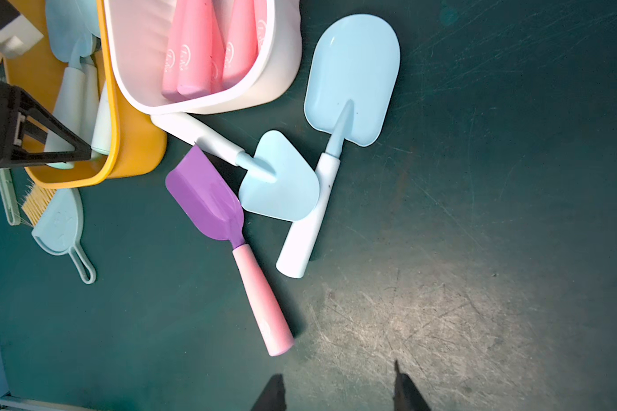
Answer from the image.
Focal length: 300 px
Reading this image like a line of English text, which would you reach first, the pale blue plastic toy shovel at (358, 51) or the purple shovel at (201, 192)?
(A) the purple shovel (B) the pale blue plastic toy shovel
(A)
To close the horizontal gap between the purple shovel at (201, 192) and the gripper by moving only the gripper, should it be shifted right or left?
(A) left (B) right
(A)
